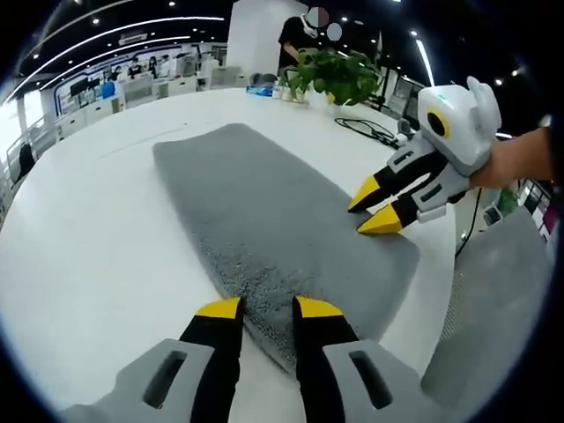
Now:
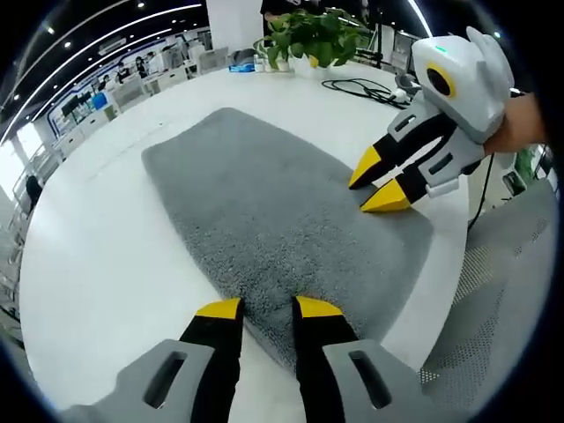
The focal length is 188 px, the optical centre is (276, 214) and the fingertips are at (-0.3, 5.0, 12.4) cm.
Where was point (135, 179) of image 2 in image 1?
[141, 171]
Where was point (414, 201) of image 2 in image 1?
[406, 225]
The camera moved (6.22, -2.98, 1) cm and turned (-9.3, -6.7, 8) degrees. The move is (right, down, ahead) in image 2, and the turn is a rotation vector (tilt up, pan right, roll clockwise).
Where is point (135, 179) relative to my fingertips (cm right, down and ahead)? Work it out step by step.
In image 1: (141, 171)
Lens distortion: too large to triangulate
Estimated depth ≈ 23.2 cm
Right of the camera ≈ -22.4 cm
Down from the camera ≈ -5.7 cm
Offset = (right, down, depth) - fingertips = (-22.4, -5.7, 23.2) - (-0.3, 5.0, 12.4) = (-22.1, -10.7, 10.8) cm
If I closed now, would that point be between the fingertips? no
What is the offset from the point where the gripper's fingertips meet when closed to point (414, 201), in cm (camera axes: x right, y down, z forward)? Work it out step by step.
In image 1: (406, 225)
Lens distortion: too large to triangulate
Estimated depth ≈ 13.0 cm
Right of the camera ≈ 12.0 cm
Down from the camera ≈ -1.2 cm
Offset = (right, down, depth) - fingertips = (12.0, -1.2, 13.0) - (-0.3, 5.0, 12.4) = (12.3, -6.2, 0.6) cm
If I closed now, would that point be between the fingertips? no
